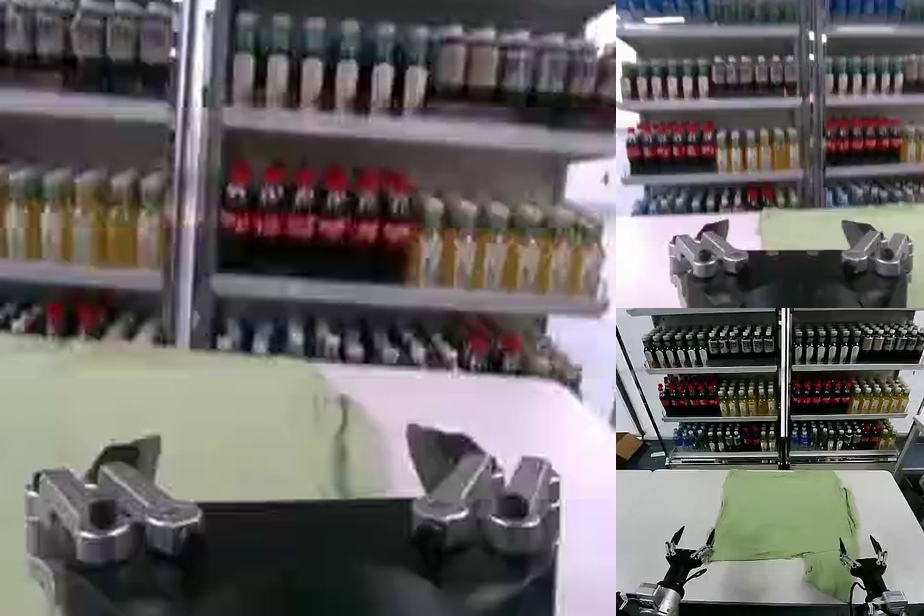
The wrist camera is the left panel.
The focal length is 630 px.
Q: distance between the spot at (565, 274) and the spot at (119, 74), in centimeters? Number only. 77.6
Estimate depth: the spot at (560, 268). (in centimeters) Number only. 102.6
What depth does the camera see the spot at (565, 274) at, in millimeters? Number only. 1029
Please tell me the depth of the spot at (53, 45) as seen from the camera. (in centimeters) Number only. 92.5
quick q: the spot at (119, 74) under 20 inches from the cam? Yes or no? No
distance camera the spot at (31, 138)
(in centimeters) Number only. 102.0
